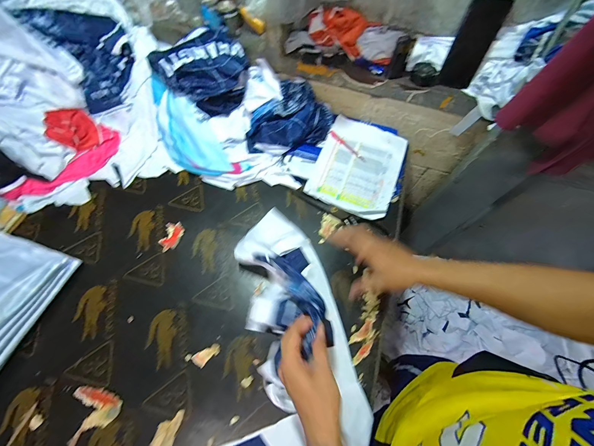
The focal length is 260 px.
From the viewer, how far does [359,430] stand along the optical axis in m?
0.457

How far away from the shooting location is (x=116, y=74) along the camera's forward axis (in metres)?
0.665

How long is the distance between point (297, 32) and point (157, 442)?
3.011 ft

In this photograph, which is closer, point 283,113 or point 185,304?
point 185,304

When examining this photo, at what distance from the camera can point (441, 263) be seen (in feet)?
1.383

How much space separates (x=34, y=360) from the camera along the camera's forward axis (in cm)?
49.3

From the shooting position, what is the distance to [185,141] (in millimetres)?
668

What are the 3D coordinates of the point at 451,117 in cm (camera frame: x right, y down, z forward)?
(40.4, -27.7, 66.7)

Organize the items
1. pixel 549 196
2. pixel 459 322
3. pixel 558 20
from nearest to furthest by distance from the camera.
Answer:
1. pixel 558 20
2. pixel 549 196
3. pixel 459 322

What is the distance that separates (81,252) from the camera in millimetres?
584

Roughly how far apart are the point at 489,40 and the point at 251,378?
863 mm

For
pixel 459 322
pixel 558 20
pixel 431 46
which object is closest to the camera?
pixel 558 20

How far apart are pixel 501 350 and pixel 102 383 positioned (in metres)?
1.233

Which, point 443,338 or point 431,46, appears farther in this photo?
point 443,338

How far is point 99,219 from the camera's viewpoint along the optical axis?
0.625 metres

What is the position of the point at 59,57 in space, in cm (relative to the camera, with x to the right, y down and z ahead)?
(-58.2, -40.6, 62.6)

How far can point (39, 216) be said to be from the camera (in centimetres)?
62.2

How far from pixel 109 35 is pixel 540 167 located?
3.602ft

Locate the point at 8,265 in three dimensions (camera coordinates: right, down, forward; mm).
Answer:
(-593, 87, 526)

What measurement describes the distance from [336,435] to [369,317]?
0.896 feet

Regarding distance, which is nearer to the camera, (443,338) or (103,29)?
(103,29)

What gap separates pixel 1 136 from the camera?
0.595 m

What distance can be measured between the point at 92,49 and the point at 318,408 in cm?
92.9
